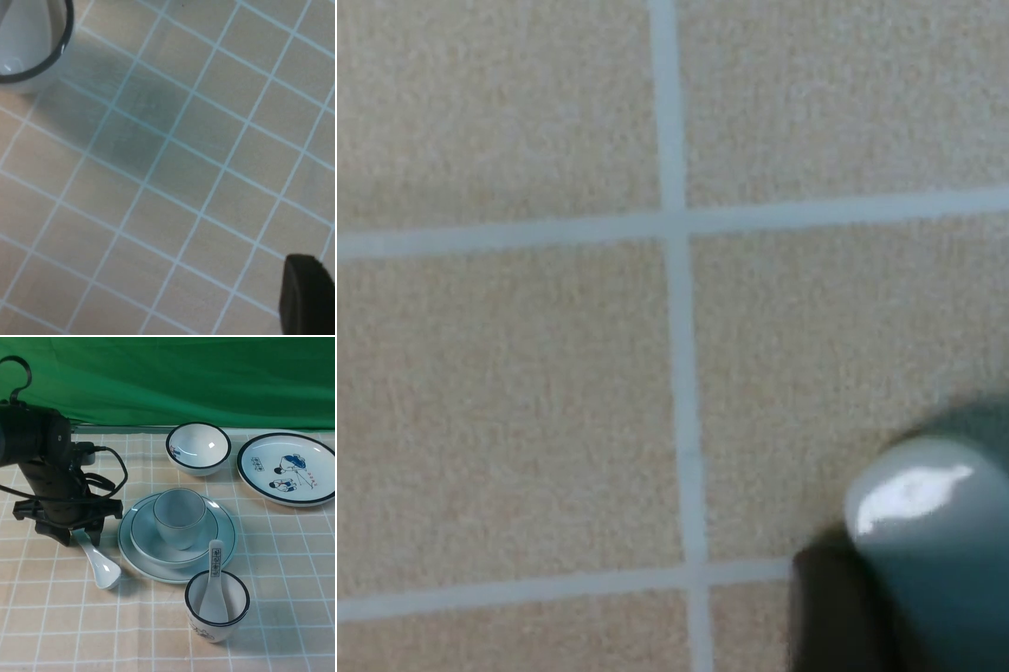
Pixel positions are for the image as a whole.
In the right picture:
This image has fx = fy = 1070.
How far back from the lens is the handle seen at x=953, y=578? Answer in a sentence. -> Measured from the camera, the handle seen at x=953, y=578 is 10.2 cm away.
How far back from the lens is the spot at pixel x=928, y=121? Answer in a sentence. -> Measured from the camera, the spot at pixel x=928, y=121 is 10.4 cm away.
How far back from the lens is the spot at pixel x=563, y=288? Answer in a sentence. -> Measured from the camera, the spot at pixel x=563, y=288 is 10.3 cm away.
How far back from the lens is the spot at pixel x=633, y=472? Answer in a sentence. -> Measured from the camera, the spot at pixel x=633, y=472 is 10.7 cm away.
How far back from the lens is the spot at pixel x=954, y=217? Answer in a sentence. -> Measured from the camera, the spot at pixel x=954, y=217 is 10.6 cm away.
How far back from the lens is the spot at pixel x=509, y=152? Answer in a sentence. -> Measured from the camera, the spot at pixel x=509, y=152 is 10.0 cm away.
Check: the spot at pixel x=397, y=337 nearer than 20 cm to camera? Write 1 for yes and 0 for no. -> 1
